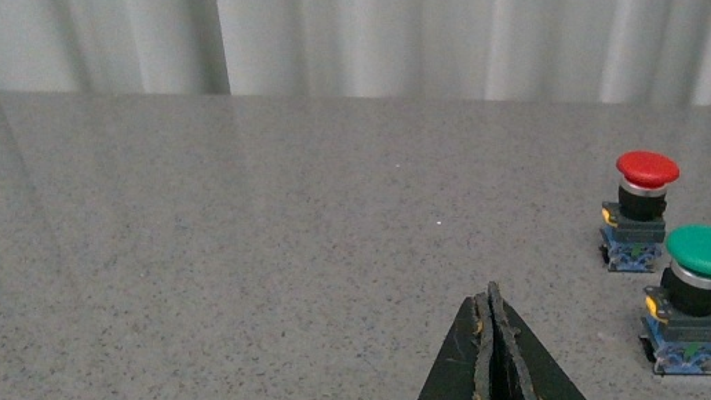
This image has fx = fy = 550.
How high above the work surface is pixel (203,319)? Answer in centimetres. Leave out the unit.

0

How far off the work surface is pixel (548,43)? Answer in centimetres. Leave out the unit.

7

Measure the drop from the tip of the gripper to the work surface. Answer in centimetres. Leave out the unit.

16

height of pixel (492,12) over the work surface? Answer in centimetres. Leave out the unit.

11

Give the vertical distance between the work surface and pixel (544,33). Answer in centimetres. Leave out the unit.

8

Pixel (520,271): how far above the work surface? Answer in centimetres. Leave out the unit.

0

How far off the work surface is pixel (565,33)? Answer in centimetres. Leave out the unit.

8

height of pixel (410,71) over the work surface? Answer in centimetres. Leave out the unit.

3

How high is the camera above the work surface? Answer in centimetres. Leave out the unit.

23

